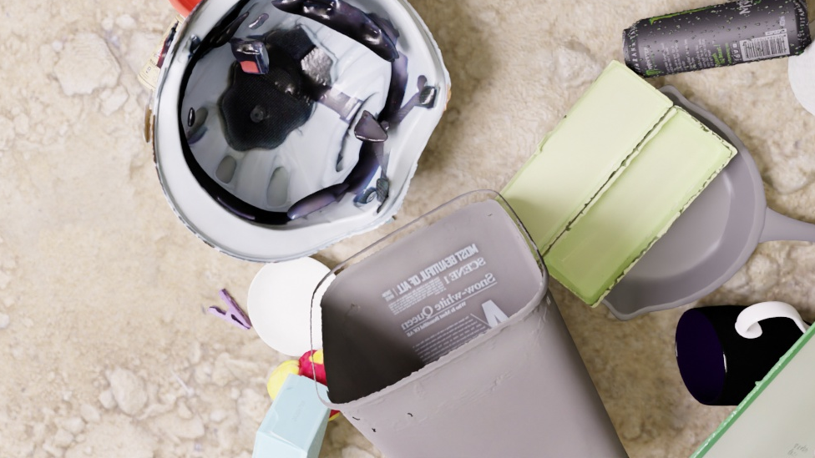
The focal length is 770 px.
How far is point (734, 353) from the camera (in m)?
0.612
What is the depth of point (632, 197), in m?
0.669
